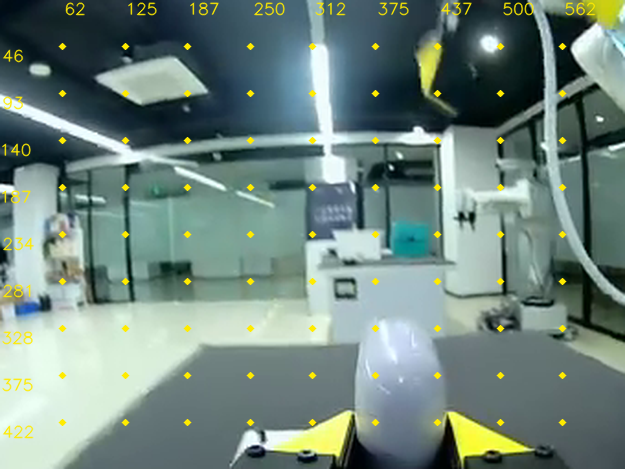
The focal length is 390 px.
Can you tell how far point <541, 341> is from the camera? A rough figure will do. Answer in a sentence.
The depth of point <541, 341> is 2 feet.
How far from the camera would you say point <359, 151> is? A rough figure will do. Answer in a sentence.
The camera sees point <359, 151> at a depth of 16 feet.
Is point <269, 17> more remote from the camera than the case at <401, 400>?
Yes.
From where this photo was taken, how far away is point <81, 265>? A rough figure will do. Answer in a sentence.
The camera is separated from point <81, 265> by 16 feet.
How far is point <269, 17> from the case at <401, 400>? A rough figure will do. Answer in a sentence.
The real-world distance between point <269, 17> and the case at <401, 400> is approximately 10 feet.
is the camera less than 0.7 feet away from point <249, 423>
No.
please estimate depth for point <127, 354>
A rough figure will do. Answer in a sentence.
Measured from the camera, point <127, 354> is 10 feet away.
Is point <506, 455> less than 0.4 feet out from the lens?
Yes.
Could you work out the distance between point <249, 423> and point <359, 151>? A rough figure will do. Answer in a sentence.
The 3D distance between point <249, 423> and point <359, 151> comes to 15 feet.
